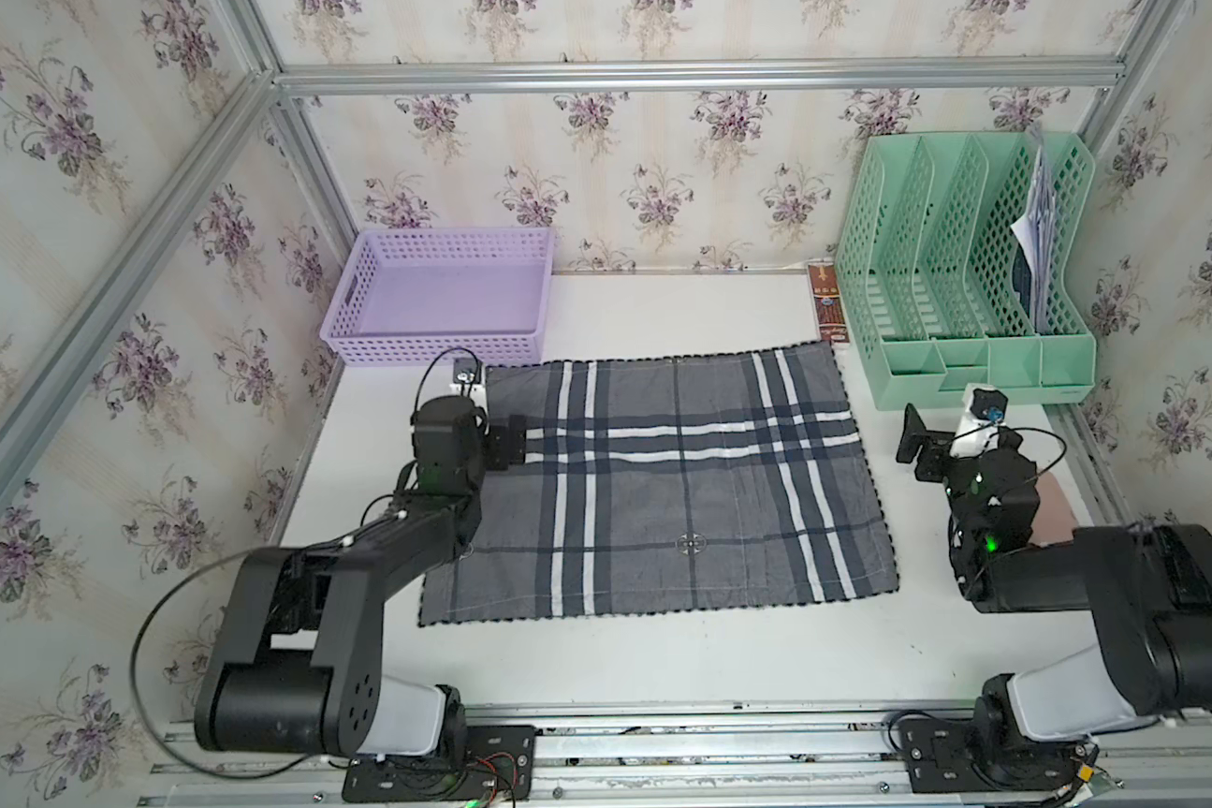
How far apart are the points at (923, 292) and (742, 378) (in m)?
0.386
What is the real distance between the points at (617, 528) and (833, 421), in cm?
36.2
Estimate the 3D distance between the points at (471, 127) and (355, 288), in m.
0.337
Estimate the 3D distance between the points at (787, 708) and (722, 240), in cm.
74.6
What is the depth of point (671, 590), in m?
0.874
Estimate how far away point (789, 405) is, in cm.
105.4
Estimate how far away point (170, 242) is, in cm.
73.8
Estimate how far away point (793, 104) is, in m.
1.041
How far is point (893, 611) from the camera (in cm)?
86.8
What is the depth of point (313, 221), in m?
1.111
